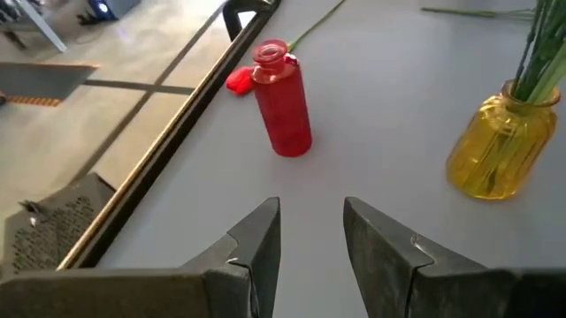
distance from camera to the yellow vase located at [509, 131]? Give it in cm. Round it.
Around 23 centimeters.

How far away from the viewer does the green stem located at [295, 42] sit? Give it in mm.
It's about 503 millimeters away.

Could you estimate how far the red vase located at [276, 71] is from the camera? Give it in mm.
Approximately 272 millimeters.

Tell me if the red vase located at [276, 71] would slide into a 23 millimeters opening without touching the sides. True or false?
False

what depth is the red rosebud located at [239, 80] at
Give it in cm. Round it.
44 centimeters or so.

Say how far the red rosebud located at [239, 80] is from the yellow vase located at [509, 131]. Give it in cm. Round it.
It's about 34 centimeters.

